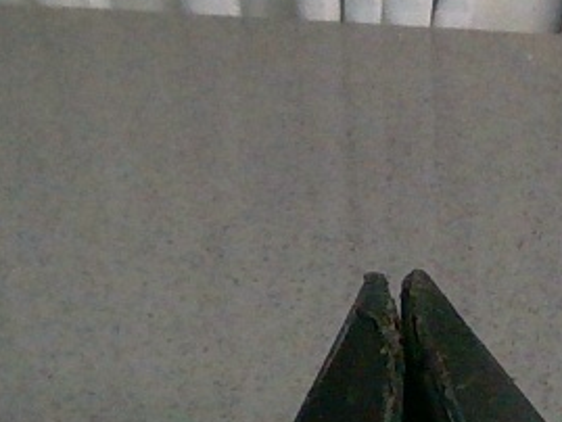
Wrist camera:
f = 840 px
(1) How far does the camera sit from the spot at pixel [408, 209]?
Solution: roughly 478 millimetres
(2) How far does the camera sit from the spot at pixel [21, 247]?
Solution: roughly 476 millimetres
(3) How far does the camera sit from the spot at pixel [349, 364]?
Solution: roughly 82 millimetres
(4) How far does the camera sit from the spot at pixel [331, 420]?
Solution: roughly 75 millimetres
